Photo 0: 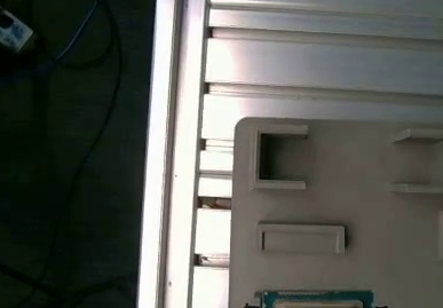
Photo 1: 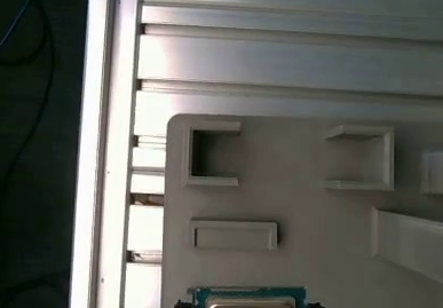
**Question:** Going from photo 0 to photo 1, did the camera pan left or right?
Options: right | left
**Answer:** right

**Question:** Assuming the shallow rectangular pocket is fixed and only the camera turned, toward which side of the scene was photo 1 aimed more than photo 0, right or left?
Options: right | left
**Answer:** right

